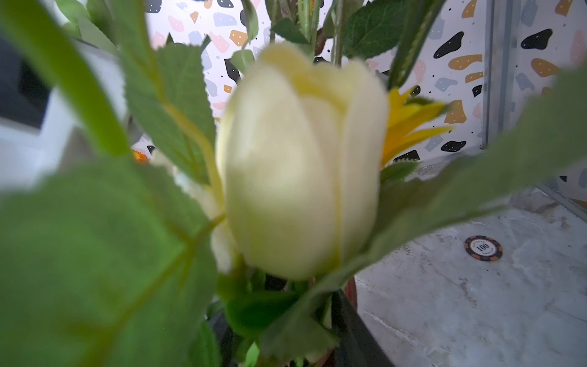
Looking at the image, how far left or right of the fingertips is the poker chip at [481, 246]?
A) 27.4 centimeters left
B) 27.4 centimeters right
B
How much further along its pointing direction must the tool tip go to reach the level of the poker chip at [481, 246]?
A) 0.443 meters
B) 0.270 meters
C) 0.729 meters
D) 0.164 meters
D
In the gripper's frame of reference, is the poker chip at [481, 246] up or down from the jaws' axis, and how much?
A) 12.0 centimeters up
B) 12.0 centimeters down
B
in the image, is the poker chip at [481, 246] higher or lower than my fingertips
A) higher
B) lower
A
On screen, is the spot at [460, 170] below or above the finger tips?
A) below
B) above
B
